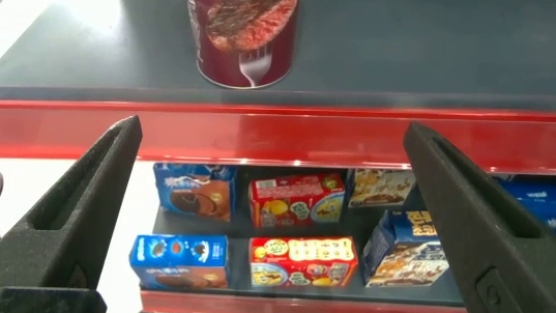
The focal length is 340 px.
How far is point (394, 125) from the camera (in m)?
0.187
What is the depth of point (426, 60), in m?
0.209
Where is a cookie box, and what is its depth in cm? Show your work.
Position in the image: (177, 261)
Edges: (130, 262), (227, 262)
Size in the image = 227 − 130 = 97 px
Actual size ≈ 12.2 cm
Distance = focal length × actual size ÷ size in the image = 340 × 12.2 ÷ 97 = 42.8 cm
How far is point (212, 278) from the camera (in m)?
0.441
